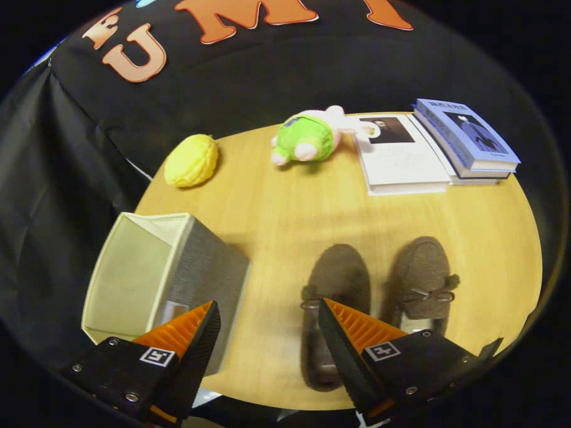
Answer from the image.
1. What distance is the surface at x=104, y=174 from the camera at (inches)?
28.6
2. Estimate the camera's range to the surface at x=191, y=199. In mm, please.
521
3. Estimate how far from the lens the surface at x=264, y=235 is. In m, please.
0.386
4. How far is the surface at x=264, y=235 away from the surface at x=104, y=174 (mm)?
968
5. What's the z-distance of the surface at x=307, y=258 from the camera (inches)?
13.2
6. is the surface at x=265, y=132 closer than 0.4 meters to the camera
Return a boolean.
False
